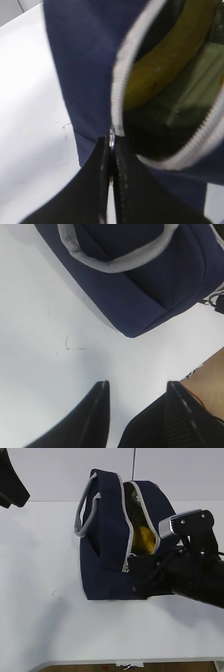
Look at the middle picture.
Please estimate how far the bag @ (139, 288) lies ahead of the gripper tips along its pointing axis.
Roughly 0.147 meters

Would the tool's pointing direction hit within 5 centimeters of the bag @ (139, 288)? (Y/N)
Y

